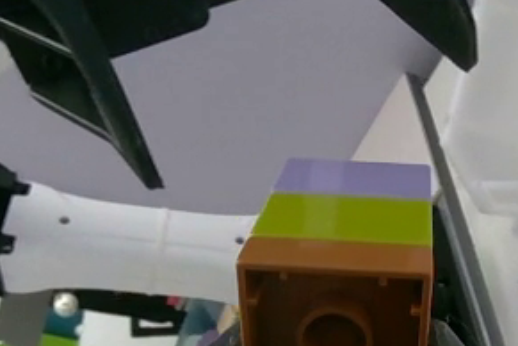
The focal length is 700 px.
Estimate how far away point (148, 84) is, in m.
0.75
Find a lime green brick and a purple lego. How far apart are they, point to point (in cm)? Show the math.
Lime green brick: at (291, 216), depth ≈ 12.9 cm
Purple lego: at (307, 175), depth ≈ 14.6 cm
Offset in the image plane ≈ 0.9 cm
Depth offset = 14.6 - 12.9 = 1.7 cm
Total distance = sqrt(offset in the image plane^2 + depth offset^2) = sqrt(0.9^2 + 1.7^2) = 1.9 cm
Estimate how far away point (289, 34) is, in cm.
72.6
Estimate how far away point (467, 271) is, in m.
0.57
